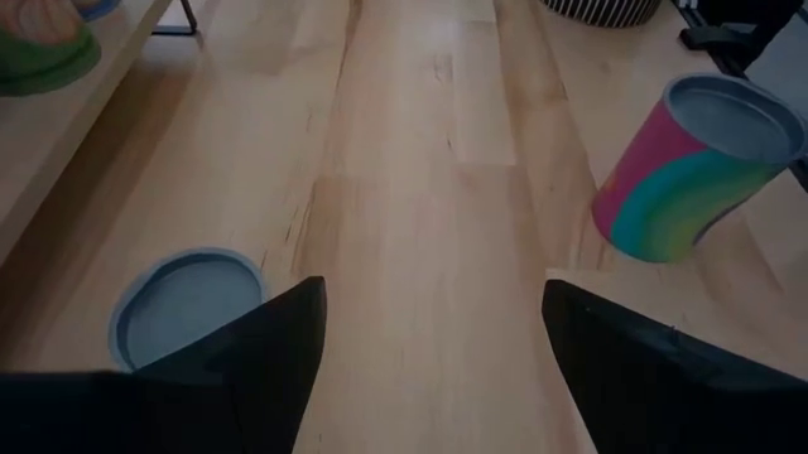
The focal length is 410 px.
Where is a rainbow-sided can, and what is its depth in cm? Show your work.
Location: (688, 170)
Edges: (649, 116), (730, 209)
Size in the image = √((730 − 649)² + (209 − 116)²) = 123 px
Actual size ≈ 5.9 cm
Depth = focal length × actual size ÷ size in the image = 410 × 5.9 ÷ 123 = 19.7 cm
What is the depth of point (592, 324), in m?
0.084
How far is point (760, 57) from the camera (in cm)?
55.6
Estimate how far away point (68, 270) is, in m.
0.213
